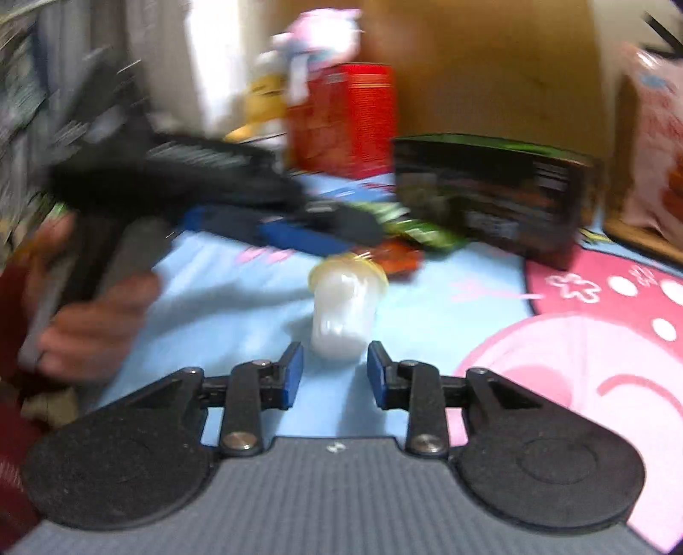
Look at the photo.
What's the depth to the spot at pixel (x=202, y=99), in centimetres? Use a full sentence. From the viewpoint of this photo, the spot at pixel (x=202, y=99) is 75.9 centimetres away.
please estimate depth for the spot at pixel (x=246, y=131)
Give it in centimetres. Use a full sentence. Measured from the camera, the spot at pixel (x=246, y=131) is 61.7 centimetres away.
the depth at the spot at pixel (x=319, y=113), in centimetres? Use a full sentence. The spot at pixel (x=319, y=113) sits 50.6 centimetres from the camera.
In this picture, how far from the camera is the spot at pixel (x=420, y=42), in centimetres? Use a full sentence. In camera coordinates, the spot at pixel (x=420, y=42) has a depth of 41.8 centimetres.
